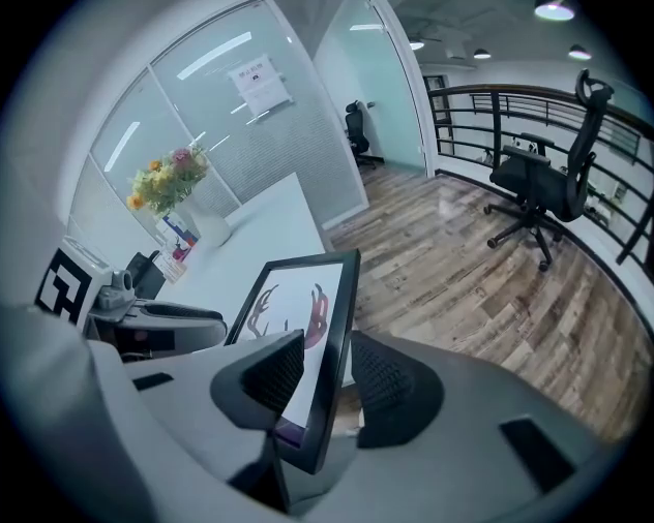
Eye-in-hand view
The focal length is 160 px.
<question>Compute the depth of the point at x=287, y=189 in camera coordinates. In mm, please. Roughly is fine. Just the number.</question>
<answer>598</answer>
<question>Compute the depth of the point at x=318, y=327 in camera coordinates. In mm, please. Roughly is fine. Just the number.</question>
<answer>127</answer>
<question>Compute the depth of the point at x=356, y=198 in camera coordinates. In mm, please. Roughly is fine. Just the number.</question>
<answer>1686</answer>
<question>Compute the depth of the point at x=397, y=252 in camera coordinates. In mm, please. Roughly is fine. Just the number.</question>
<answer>1195</answer>
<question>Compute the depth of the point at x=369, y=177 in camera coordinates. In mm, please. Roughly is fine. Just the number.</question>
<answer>2412</answer>
